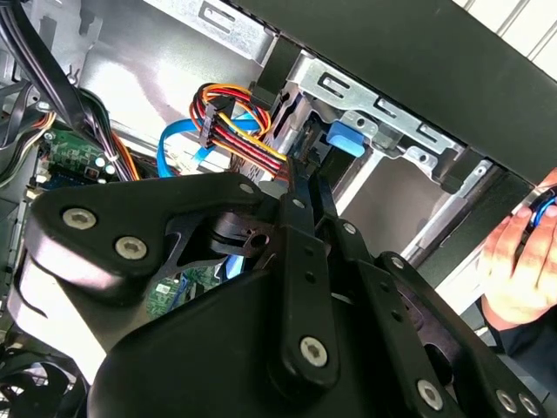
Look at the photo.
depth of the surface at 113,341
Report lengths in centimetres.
Somewhere near 6.6 cm.
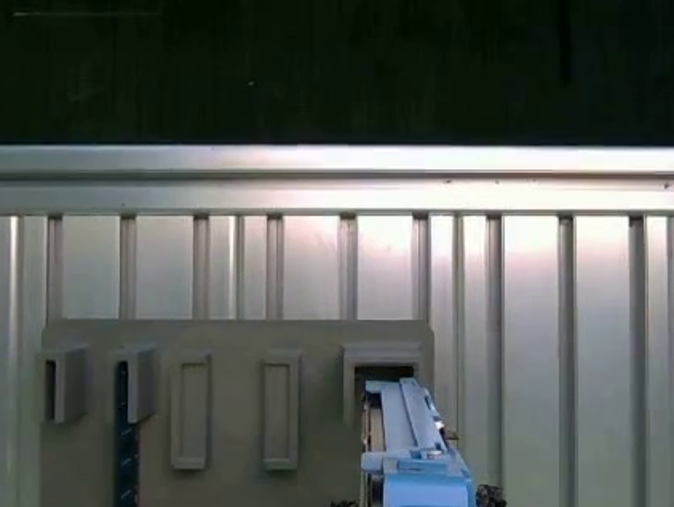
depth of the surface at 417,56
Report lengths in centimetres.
Somewhere near 115.9 cm.
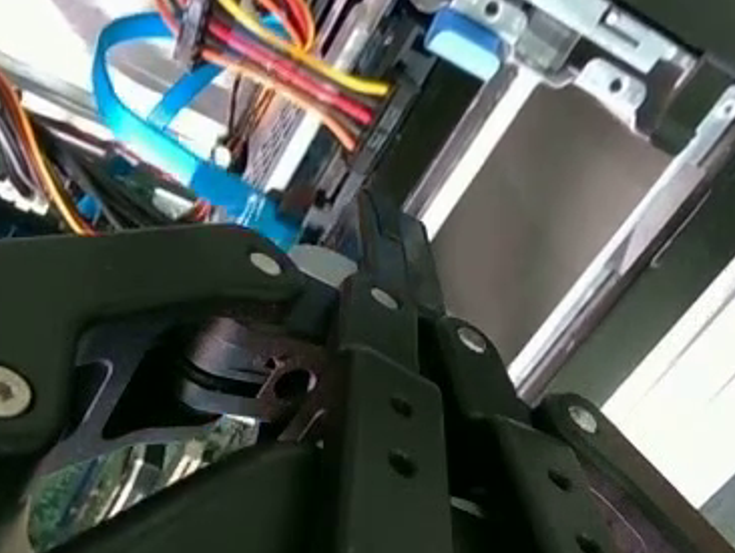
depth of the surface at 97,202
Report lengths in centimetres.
Somewhere near 28.8 cm.
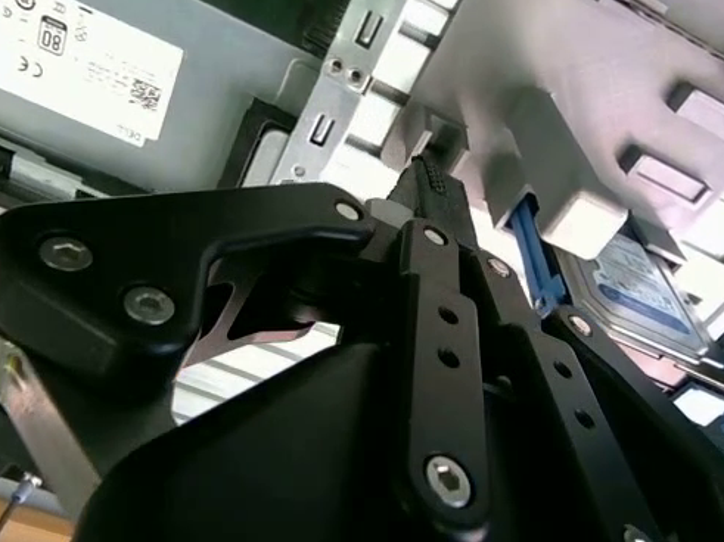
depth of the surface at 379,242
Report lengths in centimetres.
Somewhere near 12.4 cm.
